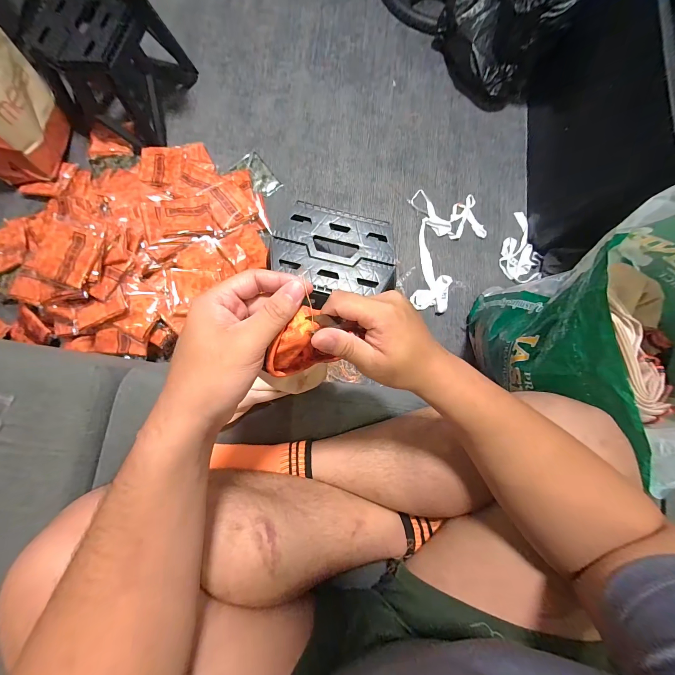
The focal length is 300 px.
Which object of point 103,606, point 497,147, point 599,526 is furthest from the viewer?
point 497,147

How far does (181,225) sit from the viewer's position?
2.508 ft

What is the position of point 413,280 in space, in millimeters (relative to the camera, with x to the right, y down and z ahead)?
(229, -170, 888)

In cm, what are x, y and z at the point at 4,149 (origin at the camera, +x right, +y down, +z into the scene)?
(-84.1, -47.6, 74.8)

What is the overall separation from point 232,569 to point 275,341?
21.8 cm

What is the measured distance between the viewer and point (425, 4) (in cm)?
101.7

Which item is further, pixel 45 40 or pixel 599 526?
pixel 45 40

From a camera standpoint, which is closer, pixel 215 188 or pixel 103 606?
pixel 103 606

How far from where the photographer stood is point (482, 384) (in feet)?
0.882

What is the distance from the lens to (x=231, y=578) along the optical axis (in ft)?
0.882

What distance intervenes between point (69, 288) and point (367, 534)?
778 millimetres

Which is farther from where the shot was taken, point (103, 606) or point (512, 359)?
point (512, 359)

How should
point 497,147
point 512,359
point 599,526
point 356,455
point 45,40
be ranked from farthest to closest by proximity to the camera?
1. point 497,147
2. point 45,40
3. point 512,359
4. point 356,455
5. point 599,526

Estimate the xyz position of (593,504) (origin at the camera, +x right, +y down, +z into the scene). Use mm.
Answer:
(211, 138, 244)

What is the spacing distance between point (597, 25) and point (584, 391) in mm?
1113

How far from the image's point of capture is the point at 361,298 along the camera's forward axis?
9.43 inches

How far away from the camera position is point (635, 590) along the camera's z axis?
211 millimetres

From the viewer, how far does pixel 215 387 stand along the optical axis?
0.191 meters

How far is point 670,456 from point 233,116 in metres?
1.254

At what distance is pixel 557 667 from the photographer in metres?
0.180

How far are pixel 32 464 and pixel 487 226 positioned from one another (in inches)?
45.80

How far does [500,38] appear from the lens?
863 millimetres

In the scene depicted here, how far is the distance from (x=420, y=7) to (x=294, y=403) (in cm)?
141.3
